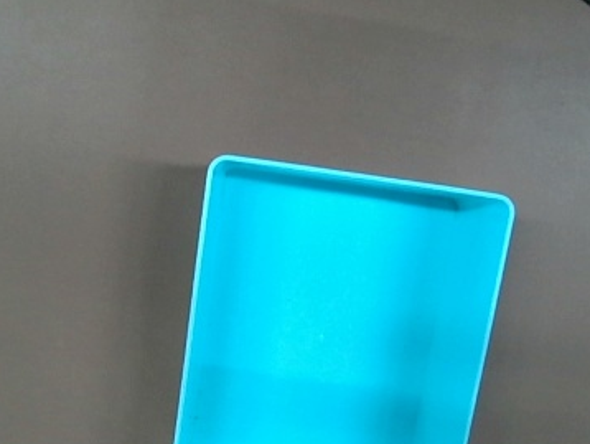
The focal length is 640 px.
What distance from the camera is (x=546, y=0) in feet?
1.95

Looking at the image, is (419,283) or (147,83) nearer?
(147,83)

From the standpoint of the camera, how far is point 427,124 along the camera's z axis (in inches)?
23.53

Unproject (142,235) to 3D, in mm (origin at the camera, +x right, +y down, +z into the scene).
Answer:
(-141, 12, 585)

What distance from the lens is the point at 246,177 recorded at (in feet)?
1.92

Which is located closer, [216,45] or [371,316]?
[216,45]

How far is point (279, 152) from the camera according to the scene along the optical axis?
1.930 ft

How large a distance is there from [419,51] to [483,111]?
0.08 meters

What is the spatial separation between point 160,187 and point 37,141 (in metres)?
0.12

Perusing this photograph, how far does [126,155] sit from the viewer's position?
0.58 metres

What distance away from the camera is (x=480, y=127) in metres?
0.60

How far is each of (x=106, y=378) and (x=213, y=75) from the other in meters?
0.30

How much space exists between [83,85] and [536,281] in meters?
0.46

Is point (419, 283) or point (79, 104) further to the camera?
point (419, 283)

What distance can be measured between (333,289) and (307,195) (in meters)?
0.09

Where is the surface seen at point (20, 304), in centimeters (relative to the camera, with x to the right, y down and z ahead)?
(-25.8, 7.7, 58.2)

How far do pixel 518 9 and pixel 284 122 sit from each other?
0.23 metres

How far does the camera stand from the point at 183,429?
1.747ft

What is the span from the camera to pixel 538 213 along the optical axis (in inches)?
24.26

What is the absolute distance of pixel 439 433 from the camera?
57.5 cm

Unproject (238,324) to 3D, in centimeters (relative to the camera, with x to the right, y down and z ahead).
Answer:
(-5.5, 9.8, 60.2)
